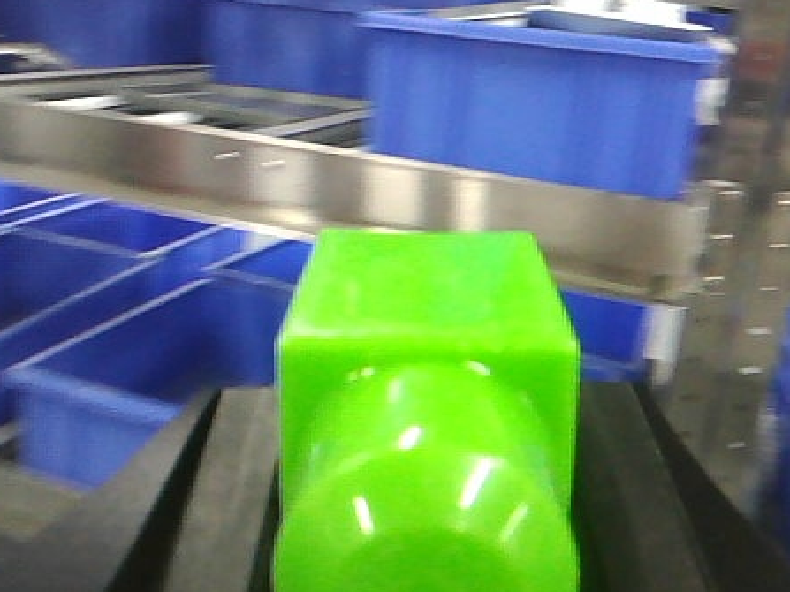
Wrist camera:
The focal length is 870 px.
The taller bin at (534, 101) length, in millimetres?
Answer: Probably 331 mm.
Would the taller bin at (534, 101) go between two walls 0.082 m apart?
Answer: No.
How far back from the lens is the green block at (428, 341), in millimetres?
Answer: 91 mm, roughly.
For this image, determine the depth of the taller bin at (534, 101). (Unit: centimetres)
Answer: That's 88.8 cm.
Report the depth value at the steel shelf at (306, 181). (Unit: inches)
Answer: About 37.5 in from the camera.
